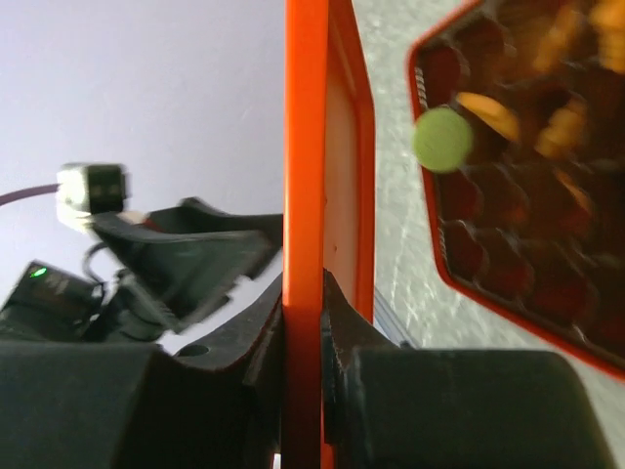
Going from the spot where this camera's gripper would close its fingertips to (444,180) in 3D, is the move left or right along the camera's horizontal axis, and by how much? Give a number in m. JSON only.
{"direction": "right", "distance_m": 0.098}

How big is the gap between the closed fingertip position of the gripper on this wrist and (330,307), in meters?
0.046

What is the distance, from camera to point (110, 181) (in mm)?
314

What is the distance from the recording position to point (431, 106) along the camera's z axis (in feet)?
0.919

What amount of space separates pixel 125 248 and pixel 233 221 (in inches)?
3.78

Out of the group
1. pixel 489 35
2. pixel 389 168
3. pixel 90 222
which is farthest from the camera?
pixel 389 168

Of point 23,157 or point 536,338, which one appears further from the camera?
point 23,157

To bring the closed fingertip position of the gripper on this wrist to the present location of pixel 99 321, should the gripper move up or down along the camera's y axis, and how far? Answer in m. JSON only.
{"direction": "down", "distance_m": 0.056}

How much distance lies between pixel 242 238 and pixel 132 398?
21.7 centimetres

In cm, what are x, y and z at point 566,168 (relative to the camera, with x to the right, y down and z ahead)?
(14.4, -3.7, 22.2)

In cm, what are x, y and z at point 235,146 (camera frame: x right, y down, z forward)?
(-13.8, -14.2, 62.9)

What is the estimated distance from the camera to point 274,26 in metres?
0.576

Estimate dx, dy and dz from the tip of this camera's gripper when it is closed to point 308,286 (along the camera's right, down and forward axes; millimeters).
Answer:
(2, -4, -47)

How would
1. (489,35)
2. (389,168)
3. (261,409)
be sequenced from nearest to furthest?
(261,409), (489,35), (389,168)

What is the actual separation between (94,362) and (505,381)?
3.6cm

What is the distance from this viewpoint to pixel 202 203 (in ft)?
1.173

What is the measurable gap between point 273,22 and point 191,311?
0.487m

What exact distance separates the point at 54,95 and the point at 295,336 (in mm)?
627

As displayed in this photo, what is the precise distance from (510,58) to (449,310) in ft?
0.958

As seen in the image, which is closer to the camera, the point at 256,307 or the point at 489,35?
the point at 256,307

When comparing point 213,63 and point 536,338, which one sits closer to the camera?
point 536,338

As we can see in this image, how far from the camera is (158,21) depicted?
1.784ft

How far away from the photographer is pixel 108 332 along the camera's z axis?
315 mm

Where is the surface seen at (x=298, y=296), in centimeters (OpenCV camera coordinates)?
(-0.6, 1.7, 10.2)

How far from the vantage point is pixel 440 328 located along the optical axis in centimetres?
47.5

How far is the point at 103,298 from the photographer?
324 millimetres

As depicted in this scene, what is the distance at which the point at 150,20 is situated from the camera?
54.1cm
